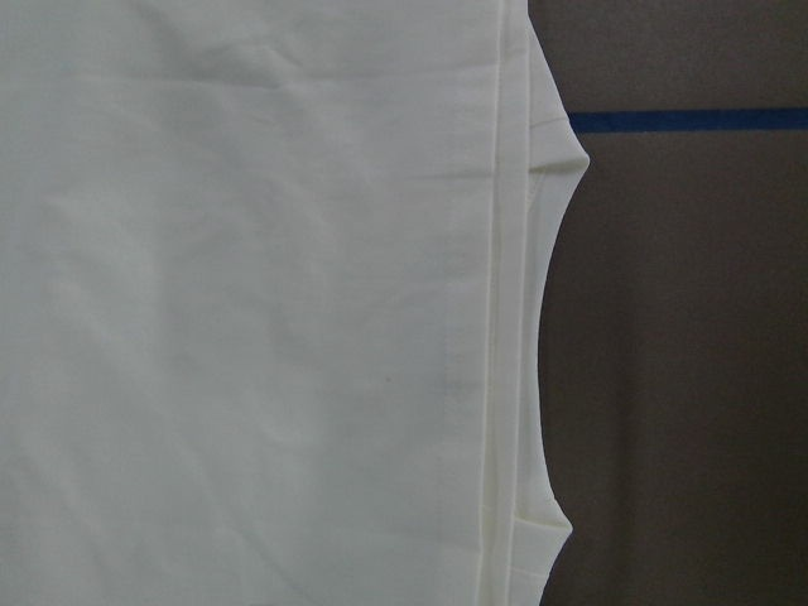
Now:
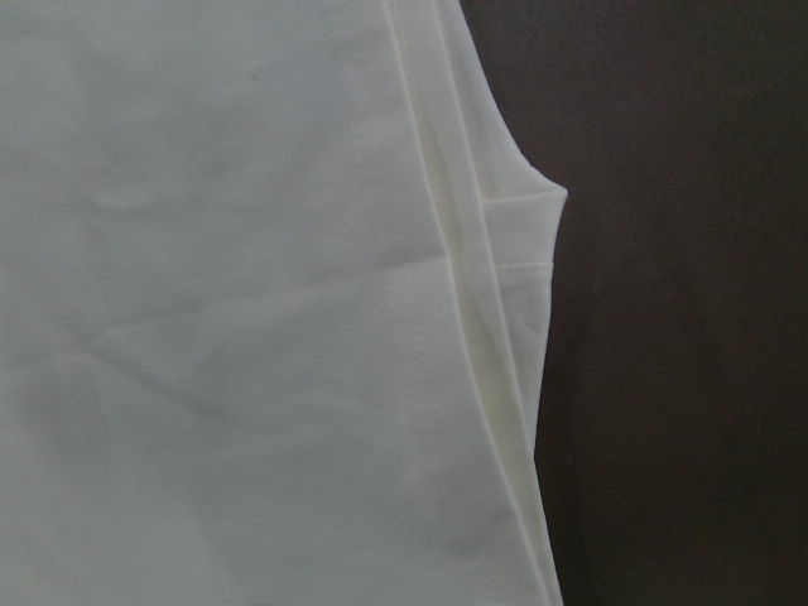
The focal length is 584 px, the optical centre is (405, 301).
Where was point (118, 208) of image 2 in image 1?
[278, 455]
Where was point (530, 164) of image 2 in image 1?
[553, 498]
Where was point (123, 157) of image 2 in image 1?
[288, 421]
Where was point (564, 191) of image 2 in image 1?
[571, 526]
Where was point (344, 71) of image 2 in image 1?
[443, 402]
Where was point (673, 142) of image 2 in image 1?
[654, 509]
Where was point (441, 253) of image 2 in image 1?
[479, 545]
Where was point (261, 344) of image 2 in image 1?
[351, 572]
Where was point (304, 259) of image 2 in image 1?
[390, 523]
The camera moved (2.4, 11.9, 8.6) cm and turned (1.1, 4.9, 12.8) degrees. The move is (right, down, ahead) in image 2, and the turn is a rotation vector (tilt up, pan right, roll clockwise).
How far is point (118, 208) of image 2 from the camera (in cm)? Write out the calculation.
In image 1: (278, 455)
Lens distortion: small
Without the rotation = (278, 455) rotated by (-1.1, -4.9, -12.8) degrees = (264, 501)
Disparity in y = 501 - 208 = 293 px
Pixels from centre = 501 - 301 = 200 px
Depth = (focal length · move down - pixels from centre · move ahead) / disparity = (584 · 11.9 - 200 · 8.6) / 293 = (6949.6 - 1720) / 293 = 5229.6 / 293 = 17.8 cm
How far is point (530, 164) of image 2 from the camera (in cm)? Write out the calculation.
In image 1: (553, 498)
Lens distortion: small
Without the rotation = (553, 498) rotated by (-1.1, -4.9, -12.8) degrees = (542, 475)
Disparity in y = 475 - 164 = 311 px
Pixels from centre = 475 - 301 = 174 px
Depth = (focal length · move down - pixels from centre · move ahead) / disparity = (584 · 11.9 - 174 · 8.6) / 311 = (6949.6 - 1496.4) / 311 = 5453.2 / 311 = 17.5 cm
